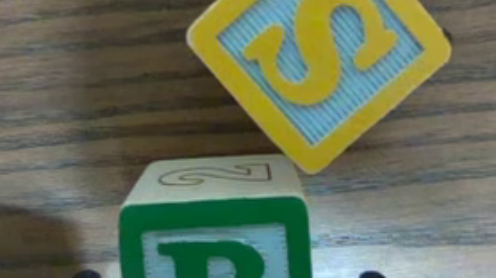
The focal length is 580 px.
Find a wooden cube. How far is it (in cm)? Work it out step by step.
Location: (214, 214)
Edge pixels: (121, 272), (310, 261)
Apparent span = √((310 − 121)² + (272 − 261)²) = 189 px
Real span ≈ 3.0 cm
Distance = focal length × real span / apparent span = 580 × 3.0 / 189 = 9.2 cm
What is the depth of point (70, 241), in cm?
12.3
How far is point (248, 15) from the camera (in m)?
0.084
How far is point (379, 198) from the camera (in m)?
0.119
